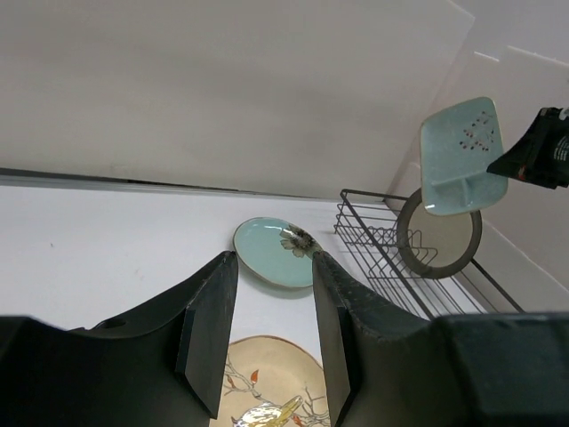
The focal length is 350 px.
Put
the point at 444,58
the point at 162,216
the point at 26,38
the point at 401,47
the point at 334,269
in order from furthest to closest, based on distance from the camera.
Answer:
the point at 444,58 > the point at 401,47 > the point at 162,216 > the point at 26,38 > the point at 334,269

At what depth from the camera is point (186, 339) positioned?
7.6 cm

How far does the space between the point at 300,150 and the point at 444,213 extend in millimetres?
418

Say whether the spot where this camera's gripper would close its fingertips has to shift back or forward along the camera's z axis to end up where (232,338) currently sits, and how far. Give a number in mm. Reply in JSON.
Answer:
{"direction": "forward", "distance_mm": 368}

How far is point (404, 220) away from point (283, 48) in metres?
0.488

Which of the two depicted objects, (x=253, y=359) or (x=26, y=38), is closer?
(x=253, y=359)

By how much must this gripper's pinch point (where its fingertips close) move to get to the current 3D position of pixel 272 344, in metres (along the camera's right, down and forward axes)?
(-0.016, 0.169, 0.360)

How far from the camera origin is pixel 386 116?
0.942m

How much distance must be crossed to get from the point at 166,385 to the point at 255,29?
2.369 feet

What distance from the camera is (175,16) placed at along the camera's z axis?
23.61 inches

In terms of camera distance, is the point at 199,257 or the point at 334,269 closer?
the point at 334,269

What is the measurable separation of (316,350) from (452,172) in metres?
0.374

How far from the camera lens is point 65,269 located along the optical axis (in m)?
0.508

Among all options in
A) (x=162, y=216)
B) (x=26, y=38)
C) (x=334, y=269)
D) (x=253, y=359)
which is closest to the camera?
(x=334, y=269)

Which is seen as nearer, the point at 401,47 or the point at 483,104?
the point at 483,104

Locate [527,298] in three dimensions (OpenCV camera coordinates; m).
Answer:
(0.551, 0.183, 0.788)

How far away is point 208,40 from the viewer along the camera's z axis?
645 mm

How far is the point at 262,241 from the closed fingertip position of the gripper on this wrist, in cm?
57.0

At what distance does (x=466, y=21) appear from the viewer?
33.81 inches

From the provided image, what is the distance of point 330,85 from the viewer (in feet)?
2.664

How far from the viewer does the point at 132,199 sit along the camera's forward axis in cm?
69.1

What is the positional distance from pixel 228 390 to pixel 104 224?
14.33 inches

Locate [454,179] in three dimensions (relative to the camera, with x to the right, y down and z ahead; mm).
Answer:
(284, -67, 586)

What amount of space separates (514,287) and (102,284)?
0.866 metres

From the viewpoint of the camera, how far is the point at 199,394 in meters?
0.086

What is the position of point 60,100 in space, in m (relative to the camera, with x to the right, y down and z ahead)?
(-0.399, -0.207, 0.606)

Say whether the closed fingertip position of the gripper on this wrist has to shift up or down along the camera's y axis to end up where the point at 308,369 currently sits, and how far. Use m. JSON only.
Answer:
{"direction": "down", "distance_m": 0.203}
